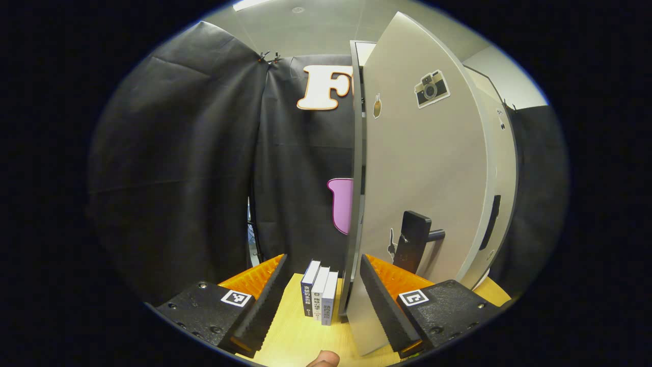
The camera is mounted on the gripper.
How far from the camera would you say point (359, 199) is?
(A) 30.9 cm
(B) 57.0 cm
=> (A)
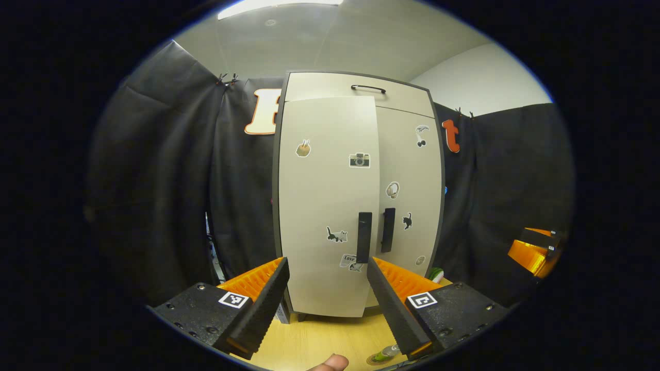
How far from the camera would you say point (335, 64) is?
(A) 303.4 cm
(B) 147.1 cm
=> (B)
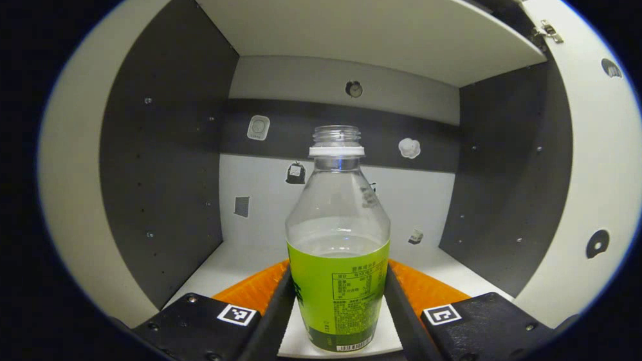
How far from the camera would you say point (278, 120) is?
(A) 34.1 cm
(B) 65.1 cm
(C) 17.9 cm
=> (A)
